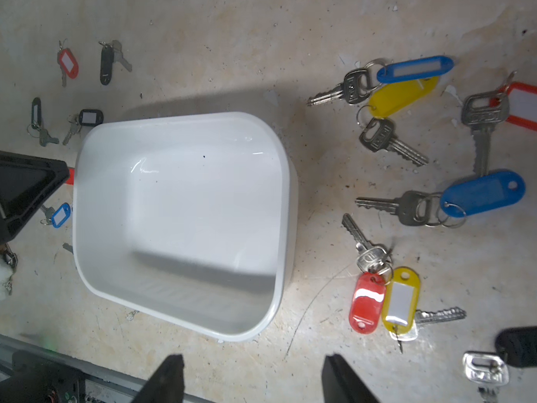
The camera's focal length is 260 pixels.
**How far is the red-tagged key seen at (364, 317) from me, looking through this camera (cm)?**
21.4cm

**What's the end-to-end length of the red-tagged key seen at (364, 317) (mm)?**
48mm

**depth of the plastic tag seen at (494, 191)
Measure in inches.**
6.9in

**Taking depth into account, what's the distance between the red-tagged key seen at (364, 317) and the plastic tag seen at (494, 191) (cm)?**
12.2cm

